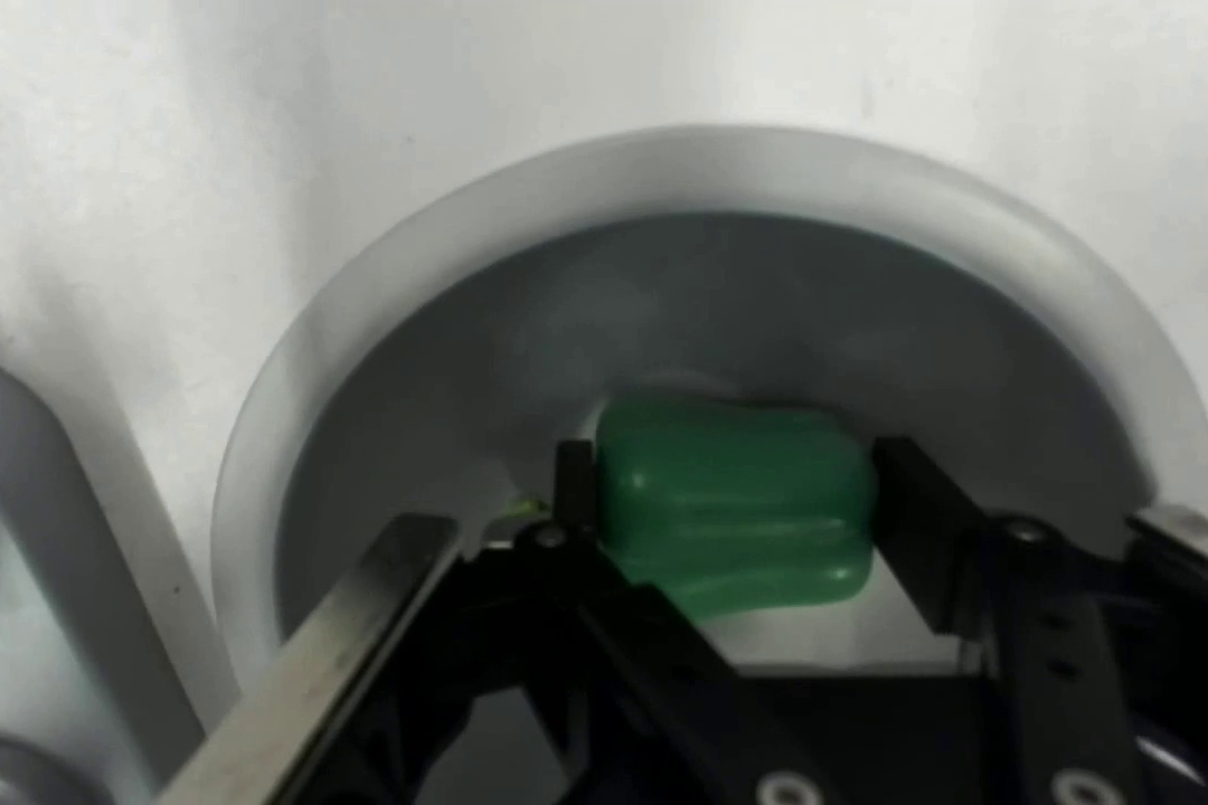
### width check, the glossy green block vs 9 centimetres: is it wider
No

### How far back from the lens is the glossy green block, in centimetres? Roughly is fine. Number only.
13

